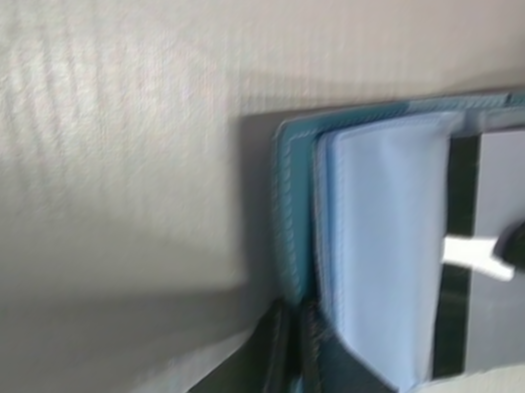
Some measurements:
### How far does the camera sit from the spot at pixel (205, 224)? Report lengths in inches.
5.2 in

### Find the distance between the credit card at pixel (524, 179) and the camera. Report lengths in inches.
6.9 in

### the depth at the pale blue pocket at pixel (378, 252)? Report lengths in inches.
5.9 in

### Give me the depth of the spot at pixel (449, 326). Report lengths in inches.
6.9 in

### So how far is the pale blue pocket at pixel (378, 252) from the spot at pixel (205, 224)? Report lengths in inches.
1.9 in

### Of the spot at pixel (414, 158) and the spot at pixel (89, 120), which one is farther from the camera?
the spot at pixel (414, 158)

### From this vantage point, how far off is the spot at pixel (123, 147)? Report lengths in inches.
4.6 in

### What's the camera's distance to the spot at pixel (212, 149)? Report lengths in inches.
5.1 in

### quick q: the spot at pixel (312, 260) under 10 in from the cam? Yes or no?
yes

